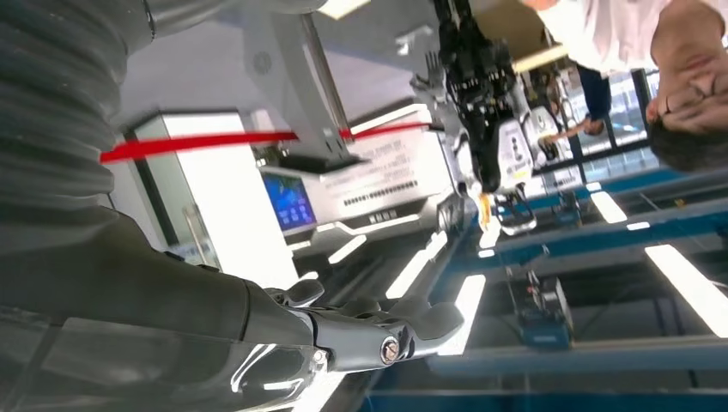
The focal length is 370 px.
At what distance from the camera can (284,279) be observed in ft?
12.85

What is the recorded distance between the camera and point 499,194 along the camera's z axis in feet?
7.17
